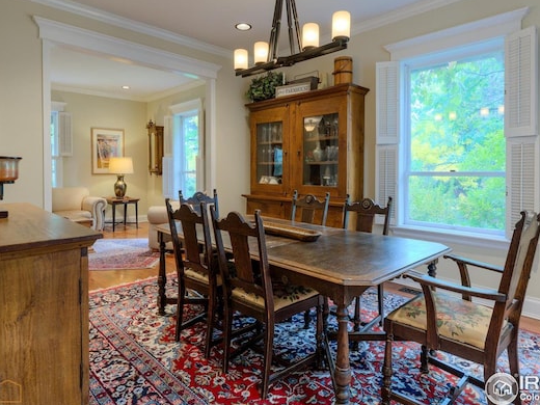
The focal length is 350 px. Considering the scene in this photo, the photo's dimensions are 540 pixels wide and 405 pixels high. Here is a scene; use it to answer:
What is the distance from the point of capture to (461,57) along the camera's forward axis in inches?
122

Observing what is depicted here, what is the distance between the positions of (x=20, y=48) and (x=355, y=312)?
361 cm

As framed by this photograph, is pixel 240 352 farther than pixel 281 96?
No

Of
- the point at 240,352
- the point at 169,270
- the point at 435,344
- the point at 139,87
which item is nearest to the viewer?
the point at 435,344

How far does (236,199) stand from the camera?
475cm

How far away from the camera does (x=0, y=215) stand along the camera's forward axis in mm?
1688

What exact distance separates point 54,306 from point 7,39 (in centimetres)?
297

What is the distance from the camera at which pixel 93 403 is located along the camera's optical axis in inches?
68.6

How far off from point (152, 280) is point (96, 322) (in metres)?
1.02

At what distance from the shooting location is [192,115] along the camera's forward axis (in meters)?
6.67

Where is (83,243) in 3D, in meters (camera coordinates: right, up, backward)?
(-0.64, -0.14, -1.23)

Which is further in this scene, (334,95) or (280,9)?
(334,95)

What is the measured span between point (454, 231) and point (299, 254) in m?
2.07

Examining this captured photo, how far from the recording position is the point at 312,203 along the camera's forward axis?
300 cm

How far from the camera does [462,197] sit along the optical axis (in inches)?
125

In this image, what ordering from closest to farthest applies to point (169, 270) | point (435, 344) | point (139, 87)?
point (435, 344) < point (169, 270) < point (139, 87)

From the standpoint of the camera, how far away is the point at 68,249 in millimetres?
1220

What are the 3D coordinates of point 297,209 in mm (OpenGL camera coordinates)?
(327, -77, -4036)

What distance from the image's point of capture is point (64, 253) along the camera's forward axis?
122 cm

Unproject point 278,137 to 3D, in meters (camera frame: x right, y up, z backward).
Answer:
(0.12, 0.81, -4.29)

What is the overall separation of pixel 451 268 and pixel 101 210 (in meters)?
5.44

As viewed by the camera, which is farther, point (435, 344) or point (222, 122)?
point (222, 122)

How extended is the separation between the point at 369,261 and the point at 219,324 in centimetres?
137
